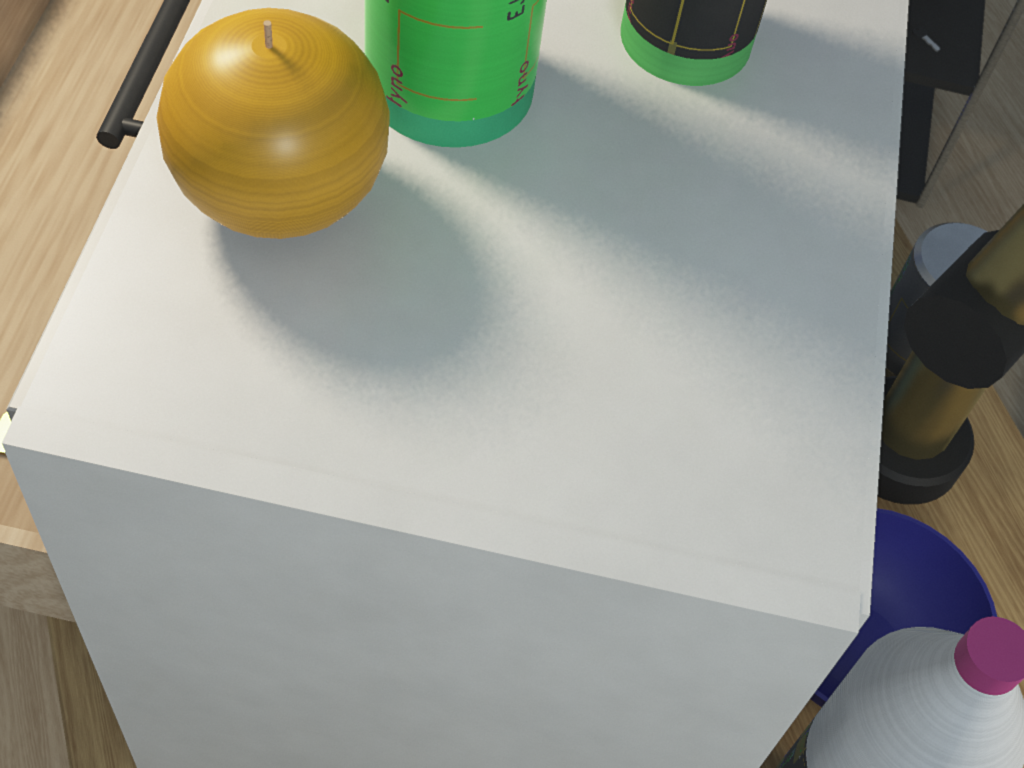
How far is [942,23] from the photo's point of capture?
211.0 cm

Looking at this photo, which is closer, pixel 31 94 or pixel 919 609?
pixel 31 94

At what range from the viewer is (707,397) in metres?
0.508

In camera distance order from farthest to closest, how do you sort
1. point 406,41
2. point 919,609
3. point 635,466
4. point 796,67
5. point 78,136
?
point 919,609
point 78,136
point 796,67
point 406,41
point 635,466

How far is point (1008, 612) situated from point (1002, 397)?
116.3cm

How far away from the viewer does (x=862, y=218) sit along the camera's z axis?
561 millimetres

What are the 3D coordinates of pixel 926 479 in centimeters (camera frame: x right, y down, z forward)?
(28.8, 6.6, 98.1)

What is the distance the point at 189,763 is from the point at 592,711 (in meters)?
0.269

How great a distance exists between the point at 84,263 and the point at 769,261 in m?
0.262

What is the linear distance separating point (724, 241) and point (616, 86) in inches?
3.50

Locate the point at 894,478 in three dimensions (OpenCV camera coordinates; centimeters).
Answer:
(26.6, 6.6, 98.2)

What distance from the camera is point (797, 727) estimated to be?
2.986 ft

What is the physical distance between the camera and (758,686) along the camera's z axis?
51.2cm

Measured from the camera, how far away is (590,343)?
51.6 centimetres

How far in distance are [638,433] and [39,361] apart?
0.217 meters

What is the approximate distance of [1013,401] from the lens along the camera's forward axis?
2059 millimetres

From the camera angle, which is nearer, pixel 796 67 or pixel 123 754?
pixel 796 67

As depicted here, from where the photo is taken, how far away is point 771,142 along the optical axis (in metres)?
0.580

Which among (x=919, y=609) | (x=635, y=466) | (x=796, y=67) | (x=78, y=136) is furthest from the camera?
(x=919, y=609)

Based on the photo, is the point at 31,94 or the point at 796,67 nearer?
the point at 796,67

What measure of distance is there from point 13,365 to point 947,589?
0.602m

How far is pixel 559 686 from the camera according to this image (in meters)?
0.549

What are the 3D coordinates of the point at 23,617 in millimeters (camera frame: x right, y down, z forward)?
(-604, 289, 1747)
